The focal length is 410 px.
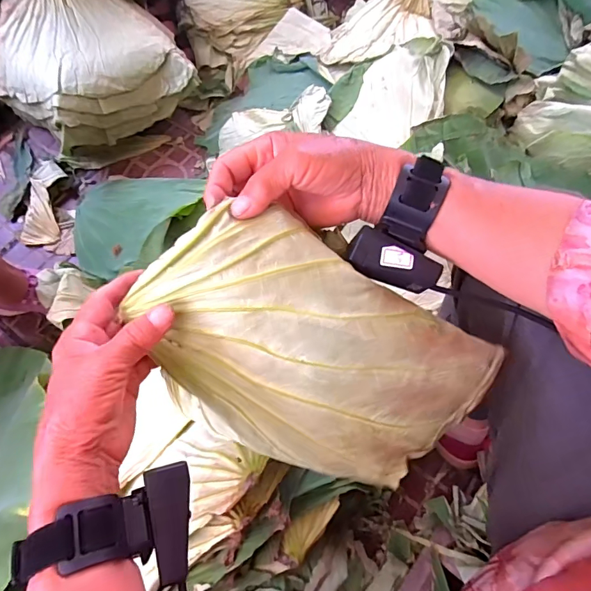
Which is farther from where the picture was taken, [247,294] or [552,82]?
[552,82]

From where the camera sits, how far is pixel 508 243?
284 mm

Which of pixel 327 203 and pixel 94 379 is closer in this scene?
pixel 94 379

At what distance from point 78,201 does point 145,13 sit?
426 millimetres

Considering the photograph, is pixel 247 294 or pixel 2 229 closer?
pixel 247 294

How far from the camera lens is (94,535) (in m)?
0.230

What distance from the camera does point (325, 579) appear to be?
0.473 metres

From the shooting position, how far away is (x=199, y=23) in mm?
1010

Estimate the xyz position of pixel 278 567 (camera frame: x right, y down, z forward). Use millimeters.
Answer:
(-19, 304, 461)

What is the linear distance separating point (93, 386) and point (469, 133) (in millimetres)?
765

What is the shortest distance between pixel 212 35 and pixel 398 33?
450 millimetres

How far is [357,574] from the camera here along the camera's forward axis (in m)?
0.620

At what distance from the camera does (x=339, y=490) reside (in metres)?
0.481

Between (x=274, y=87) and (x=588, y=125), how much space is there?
64.6 cm

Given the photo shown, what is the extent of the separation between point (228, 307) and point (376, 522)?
532 millimetres

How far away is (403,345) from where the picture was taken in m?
0.306

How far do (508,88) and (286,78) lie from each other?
47.0 cm

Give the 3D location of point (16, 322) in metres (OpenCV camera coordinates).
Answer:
(-0.560, 0.053, 0.829)

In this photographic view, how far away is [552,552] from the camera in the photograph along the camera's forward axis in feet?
0.905

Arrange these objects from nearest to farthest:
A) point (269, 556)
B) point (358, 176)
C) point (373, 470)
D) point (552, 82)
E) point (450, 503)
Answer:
point (358, 176) < point (373, 470) < point (269, 556) < point (450, 503) < point (552, 82)

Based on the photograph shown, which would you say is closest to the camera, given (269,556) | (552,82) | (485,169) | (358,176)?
(358,176)

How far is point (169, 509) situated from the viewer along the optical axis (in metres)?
0.270

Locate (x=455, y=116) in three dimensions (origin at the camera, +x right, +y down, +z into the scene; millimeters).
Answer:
(298, -334, 769)
